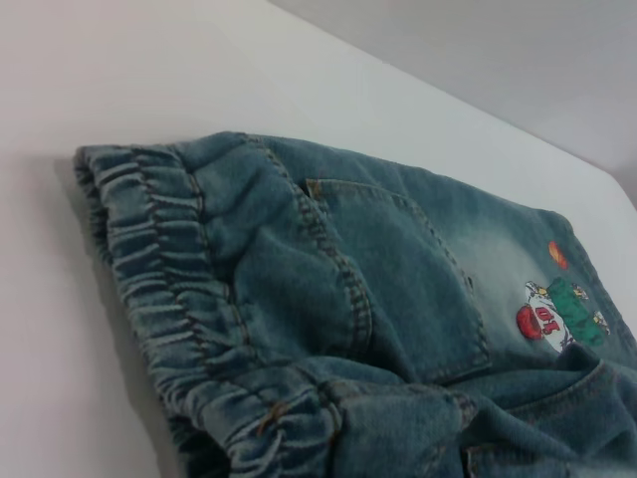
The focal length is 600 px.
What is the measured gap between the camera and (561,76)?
0.610 meters

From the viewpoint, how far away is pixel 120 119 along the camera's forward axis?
28.5cm

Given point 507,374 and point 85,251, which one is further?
point 507,374

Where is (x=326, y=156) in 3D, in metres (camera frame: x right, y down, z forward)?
(0.009, -0.051, 0.363)

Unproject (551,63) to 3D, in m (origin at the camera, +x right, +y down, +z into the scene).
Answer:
(0.228, -0.171, 0.583)

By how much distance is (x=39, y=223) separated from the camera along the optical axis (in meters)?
0.234

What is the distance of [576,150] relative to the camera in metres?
0.775

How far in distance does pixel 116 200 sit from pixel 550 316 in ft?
1.221

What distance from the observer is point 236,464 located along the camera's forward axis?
202mm

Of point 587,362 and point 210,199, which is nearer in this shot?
point 210,199

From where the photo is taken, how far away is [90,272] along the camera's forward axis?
23.8 cm

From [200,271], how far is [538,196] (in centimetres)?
46.7

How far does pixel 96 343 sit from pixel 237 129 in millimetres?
157

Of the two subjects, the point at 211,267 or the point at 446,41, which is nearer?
the point at 211,267

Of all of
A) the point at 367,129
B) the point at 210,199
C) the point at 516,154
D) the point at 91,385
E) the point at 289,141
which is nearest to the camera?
the point at 91,385

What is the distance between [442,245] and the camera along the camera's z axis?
420 mm

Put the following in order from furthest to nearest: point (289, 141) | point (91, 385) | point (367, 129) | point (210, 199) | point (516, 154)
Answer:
point (516, 154), point (367, 129), point (289, 141), point (210, 199), point (91, 385)

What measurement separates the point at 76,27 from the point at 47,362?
0.551 ft

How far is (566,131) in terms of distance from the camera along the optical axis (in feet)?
2.369

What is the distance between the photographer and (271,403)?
0.716ft

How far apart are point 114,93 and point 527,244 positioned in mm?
369

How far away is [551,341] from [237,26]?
0.319m

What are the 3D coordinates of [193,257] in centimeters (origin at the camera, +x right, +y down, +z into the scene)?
(-4.9, 0.6, 25.0)
